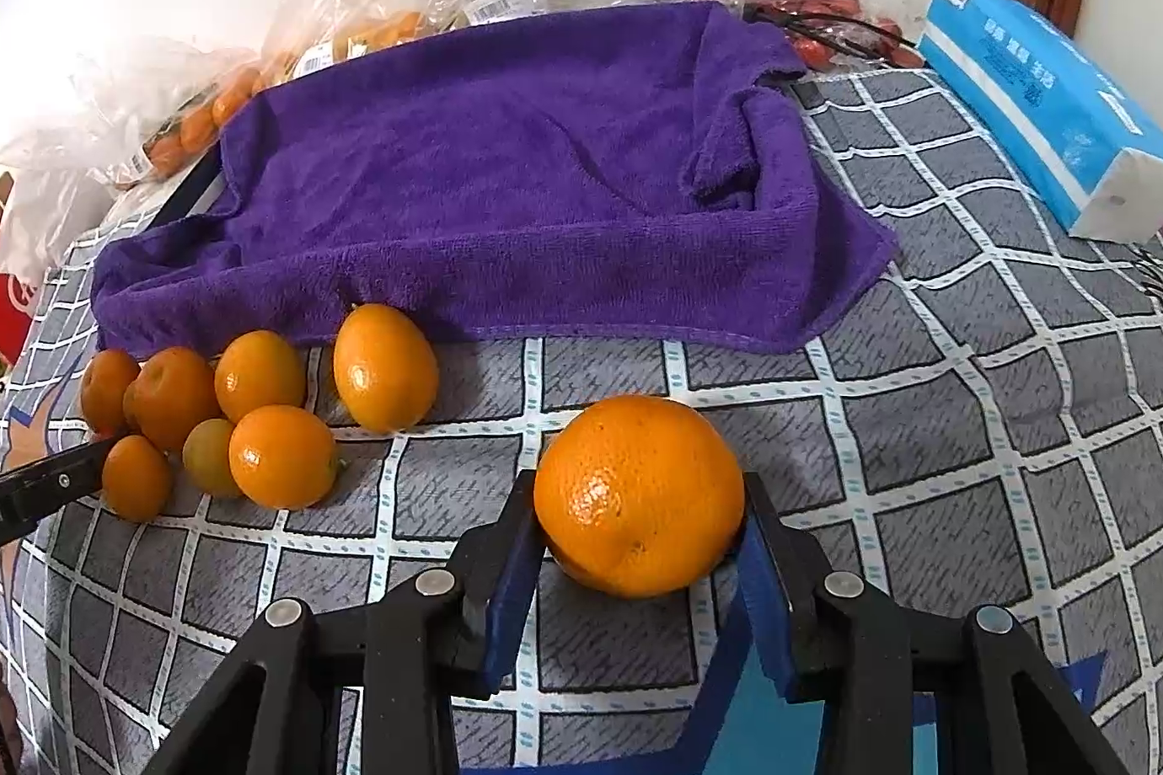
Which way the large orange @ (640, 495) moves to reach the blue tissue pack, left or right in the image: right.
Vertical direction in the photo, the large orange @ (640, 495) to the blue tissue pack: up.
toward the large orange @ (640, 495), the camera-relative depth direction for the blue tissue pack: closer
